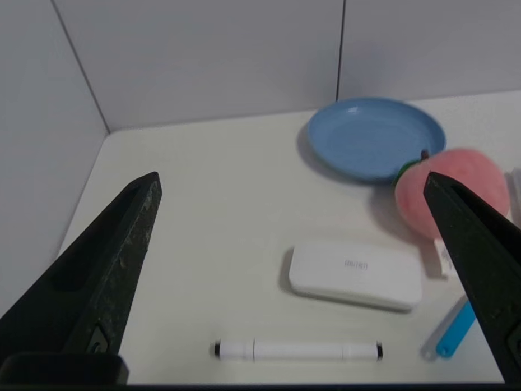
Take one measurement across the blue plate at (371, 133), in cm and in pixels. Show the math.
Physical span ~ 19.4 cm
Edge pixels: (308, 139), (445, 139)
Span in the image = 445 - 308 = 137 px
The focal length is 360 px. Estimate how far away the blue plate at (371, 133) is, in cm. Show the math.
Distance = focal length * physical span / span in the image = 360 * 19.4 / 137 = 51.0 cm
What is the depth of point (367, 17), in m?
0.542
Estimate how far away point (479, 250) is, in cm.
9.1
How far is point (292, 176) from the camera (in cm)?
50.1
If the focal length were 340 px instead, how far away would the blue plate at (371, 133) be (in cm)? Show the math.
Distance = focal length * physical span / span in the image = 340 * 19.4 / 137 = 48.1 cm
